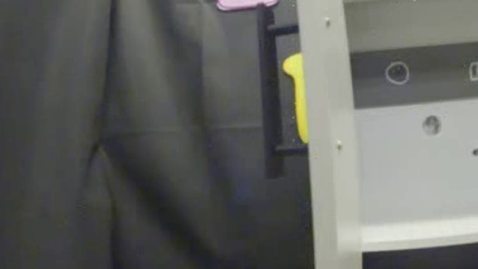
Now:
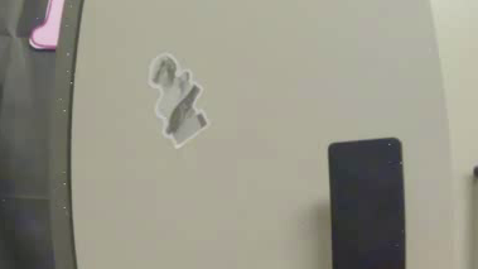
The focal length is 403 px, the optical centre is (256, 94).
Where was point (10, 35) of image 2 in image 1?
[199, 2]
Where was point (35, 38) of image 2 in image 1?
[222, 2]
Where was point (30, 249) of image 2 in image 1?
[235, 171]
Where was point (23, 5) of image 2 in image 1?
out of view
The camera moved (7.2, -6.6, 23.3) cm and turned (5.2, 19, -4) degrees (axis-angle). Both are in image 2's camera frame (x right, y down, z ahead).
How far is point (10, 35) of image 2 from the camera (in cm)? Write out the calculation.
Same point in image 1: (199, 2)
Lens distortion: too large to triangulate
Estimated depth ~ 83.0 cm
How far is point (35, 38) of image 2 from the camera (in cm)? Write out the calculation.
Same point in image 1: (222, 2)
Lens distortion: too large to triangulate
Estimated depth ~ 84.1 cm
